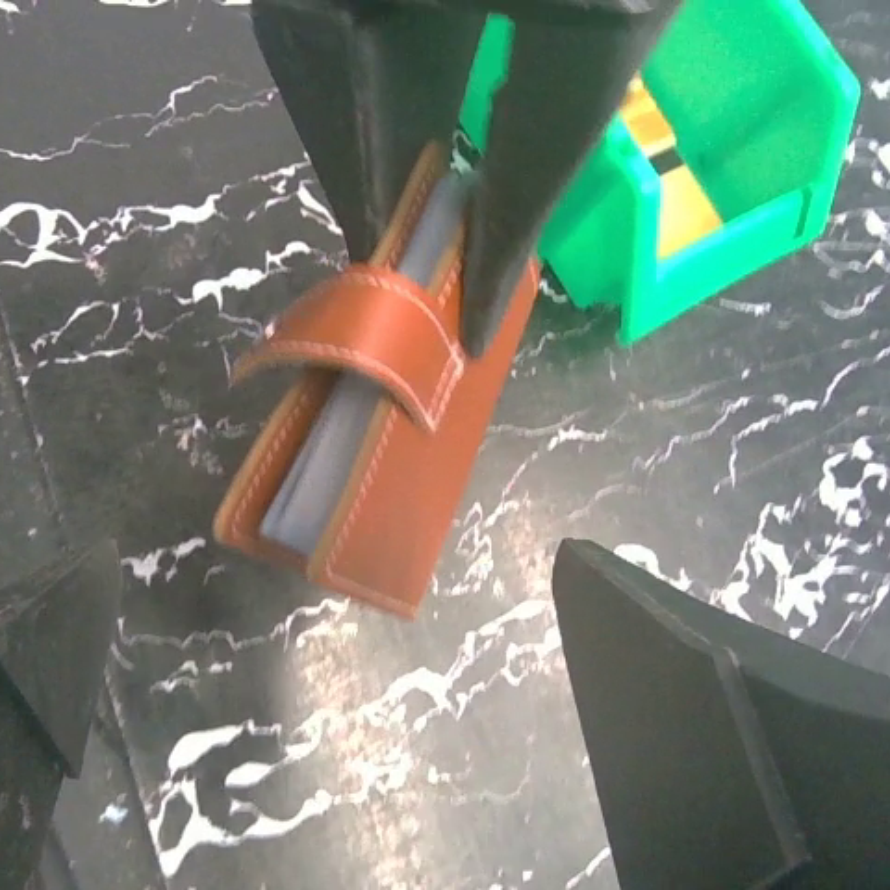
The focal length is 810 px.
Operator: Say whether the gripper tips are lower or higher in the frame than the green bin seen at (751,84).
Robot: Lower
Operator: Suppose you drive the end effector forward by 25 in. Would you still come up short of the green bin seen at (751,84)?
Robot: No
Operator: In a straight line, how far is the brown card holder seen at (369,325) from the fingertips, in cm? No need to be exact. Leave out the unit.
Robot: 4
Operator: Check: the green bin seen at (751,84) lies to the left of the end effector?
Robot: No
